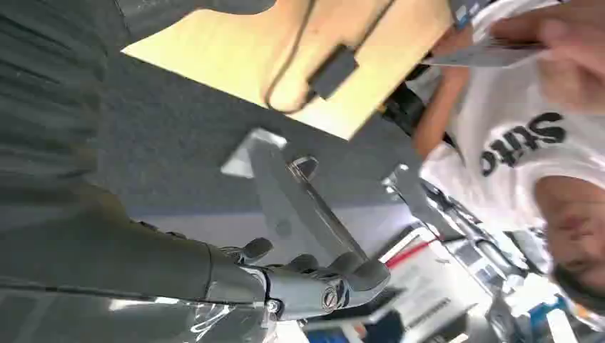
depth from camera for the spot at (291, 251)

It's roughly 4.6 feet from the lens.

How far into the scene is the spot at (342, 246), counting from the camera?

Its depth is about 4.6 feet.

